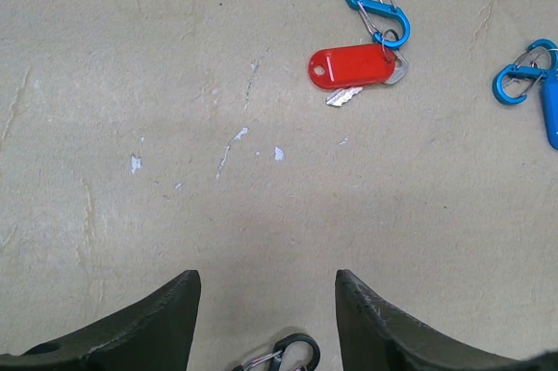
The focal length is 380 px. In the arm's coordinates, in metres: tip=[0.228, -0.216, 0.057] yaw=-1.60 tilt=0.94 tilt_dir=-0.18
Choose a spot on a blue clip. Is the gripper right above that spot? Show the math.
Blue clip: at (519, 70)
Where the gripper would land: (253, 272)
Offset right in the picture ≈ 0.159 m
Offset up in the picture ≈ 0.119 m
Picture right, in the arm's axes = (cos(yaw), sin(yaw)) = (cos(-1.60), sin(-1.60)) = (-0.029, -1.000)
Picture up, in the arm's axes = (-sin(yaw), cos(yaw)) = (1.000, -0.029)
Move = offset right × picture right + offset up × picture up = 0.159 × (-0.029, -1.000) + 0.119 × (1.000, -0.029) = (0.114, -0.162) m
Target = tip + move = (0.228, -0.216) + (0.114, -0.162) = (0.342, -0.378) m
Length of the move = √(0.114² + (-0.162)²) = 0.198 m
Lined up (within 0.02 m)? 0.198 ≥ 0.02, so no
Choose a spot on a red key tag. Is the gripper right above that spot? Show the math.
Red key tag: at (365, 63)
Where the gripper would land: (253, 272)
Offset right in the picture ≈ 0.059 m
Offset up in the picture ≈ 0.112 m
Picture right, in the arm's axes = (cos(yaw), sin(yaw)) = (cos(-1.60), sin(-1.60)) = (-0.029, -1.000)
Picture up, in the arm's axes = (-sin(yaw), cos(yaw)) = (1.000, -0.029)
Move = offset right × picture right + offset up × picture up = 0.059 × (-0.029, -1.000) + 0.112 × (1.000, -0.029) = (0.110, -0.062) m
Target = tip + move = (0.228, -0.216) + (0.110, -0.062) = (0.338, -0.278) m
Length of the move = √(0.110² + (-0.062)²) = 0.126 m
Lined up (within 0.02 m)? 0.126 ≥ 0.02, so no
